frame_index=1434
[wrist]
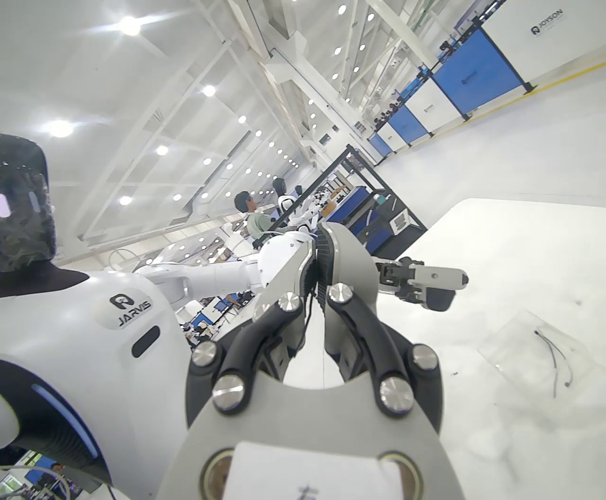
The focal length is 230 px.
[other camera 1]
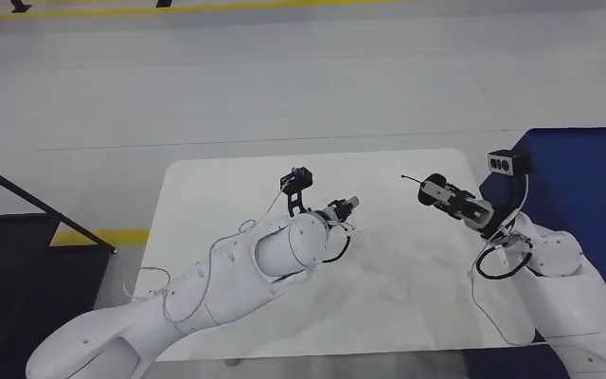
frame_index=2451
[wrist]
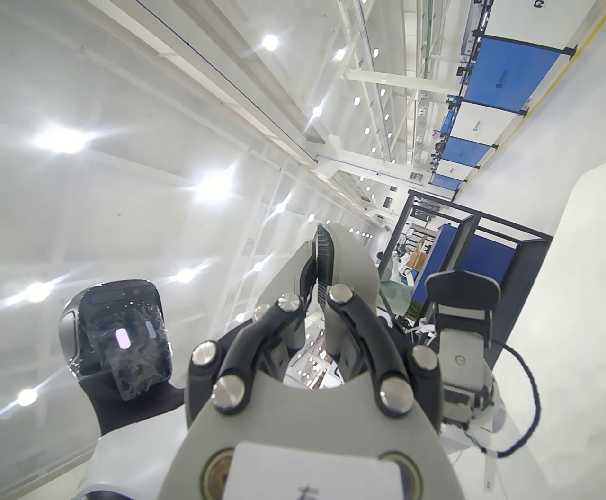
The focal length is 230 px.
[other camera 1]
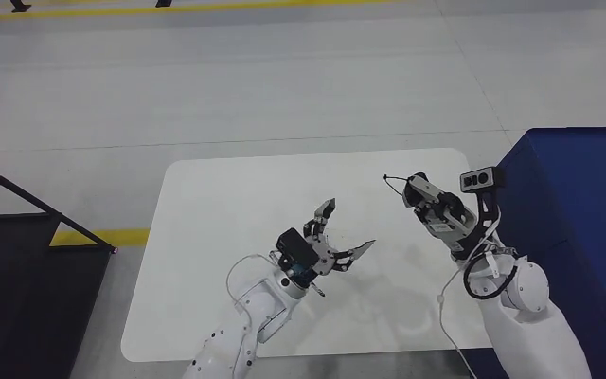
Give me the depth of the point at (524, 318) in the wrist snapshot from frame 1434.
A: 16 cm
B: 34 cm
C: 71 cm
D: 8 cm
B: 34 cm
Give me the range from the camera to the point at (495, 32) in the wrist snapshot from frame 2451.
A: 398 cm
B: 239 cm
B: 239 cm
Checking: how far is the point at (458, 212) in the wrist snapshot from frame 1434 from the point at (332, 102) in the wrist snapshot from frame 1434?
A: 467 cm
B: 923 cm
A: 467 cm
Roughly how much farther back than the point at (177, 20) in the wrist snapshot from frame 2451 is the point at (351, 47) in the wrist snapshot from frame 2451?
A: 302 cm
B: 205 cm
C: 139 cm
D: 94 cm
B: 205 cm
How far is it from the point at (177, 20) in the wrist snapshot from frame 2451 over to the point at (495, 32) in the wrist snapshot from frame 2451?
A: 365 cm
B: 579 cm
A: 365 cm
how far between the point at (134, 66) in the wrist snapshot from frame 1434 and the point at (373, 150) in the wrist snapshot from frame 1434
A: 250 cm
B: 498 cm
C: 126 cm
B: 498 cm
